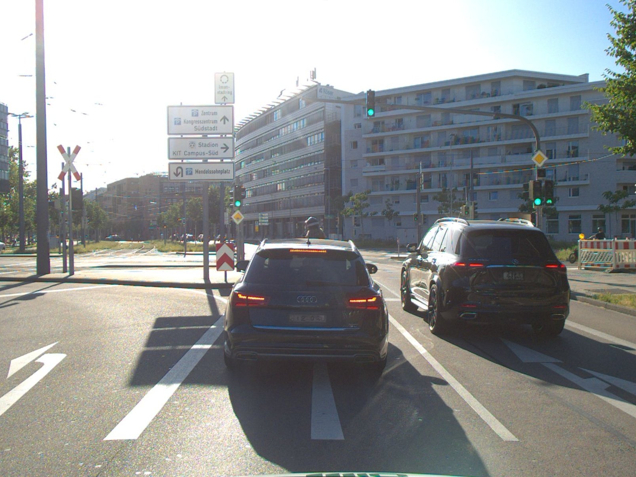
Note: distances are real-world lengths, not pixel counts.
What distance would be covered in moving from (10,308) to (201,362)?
808 cm

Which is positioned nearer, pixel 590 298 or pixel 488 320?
pixel 488 320

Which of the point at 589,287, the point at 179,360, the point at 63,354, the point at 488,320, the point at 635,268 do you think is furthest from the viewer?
the point at 635,268

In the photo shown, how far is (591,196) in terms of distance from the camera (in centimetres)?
7844

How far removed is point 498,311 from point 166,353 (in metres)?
4.63

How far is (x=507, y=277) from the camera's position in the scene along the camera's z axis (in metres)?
9.19

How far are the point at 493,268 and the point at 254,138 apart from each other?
38.1 feet

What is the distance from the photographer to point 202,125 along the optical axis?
19228mm

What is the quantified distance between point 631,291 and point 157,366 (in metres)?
12.3

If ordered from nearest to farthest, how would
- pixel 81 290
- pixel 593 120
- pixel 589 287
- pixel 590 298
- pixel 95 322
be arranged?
pixel 95 322 < pixel 593 120 < pixel 590 298 < pixel 589 287 < pixel 81 290

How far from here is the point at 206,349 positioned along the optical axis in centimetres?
849

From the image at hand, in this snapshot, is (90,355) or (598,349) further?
(598,349)

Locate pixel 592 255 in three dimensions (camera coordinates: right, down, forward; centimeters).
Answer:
(1009, 60, 2355)

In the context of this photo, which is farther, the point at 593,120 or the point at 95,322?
the point at 593,120

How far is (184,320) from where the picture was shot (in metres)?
11.5

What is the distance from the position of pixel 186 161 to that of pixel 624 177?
69.8 meters

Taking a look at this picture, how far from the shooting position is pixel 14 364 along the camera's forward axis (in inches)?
314

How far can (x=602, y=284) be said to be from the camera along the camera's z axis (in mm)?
17569

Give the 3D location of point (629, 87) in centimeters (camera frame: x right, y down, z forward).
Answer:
(581, -269, 1191)

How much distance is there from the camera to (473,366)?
7617mm

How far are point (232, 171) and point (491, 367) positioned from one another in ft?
42.5

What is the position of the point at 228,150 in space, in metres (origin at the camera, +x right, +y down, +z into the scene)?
(-2.68, -2.51, 19.24)

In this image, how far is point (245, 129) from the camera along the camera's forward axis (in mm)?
19802
